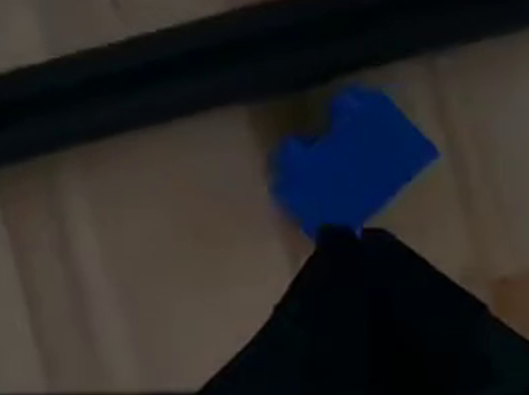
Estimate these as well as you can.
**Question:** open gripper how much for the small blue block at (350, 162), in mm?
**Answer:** roughly 20 millimeters

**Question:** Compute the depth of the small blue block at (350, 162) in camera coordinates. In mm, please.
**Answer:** roughly 138 millimeters

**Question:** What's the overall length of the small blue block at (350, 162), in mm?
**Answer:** roughly 33 millimeters

